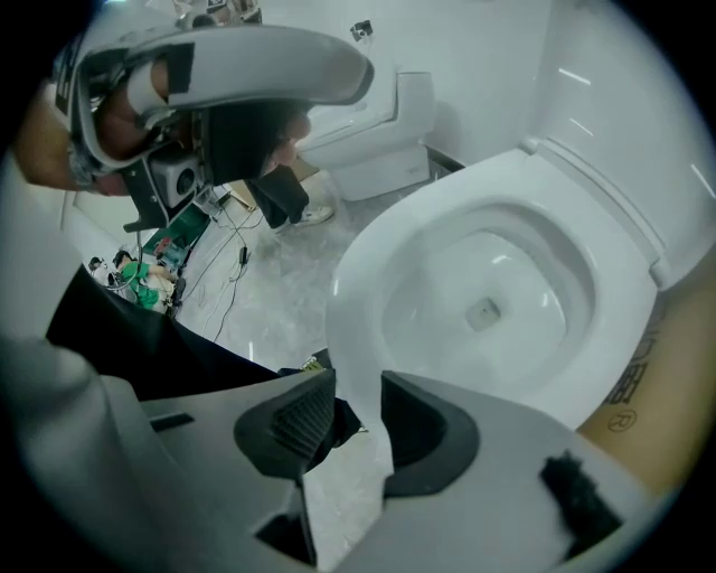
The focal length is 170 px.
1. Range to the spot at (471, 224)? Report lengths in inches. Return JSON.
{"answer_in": 9.4}
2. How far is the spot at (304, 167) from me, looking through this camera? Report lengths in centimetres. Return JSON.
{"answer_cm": 126.8}
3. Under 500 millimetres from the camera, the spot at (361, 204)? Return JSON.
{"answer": false}
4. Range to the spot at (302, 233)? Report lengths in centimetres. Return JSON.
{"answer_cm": 97.7}
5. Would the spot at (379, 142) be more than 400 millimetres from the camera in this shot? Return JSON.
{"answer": true}
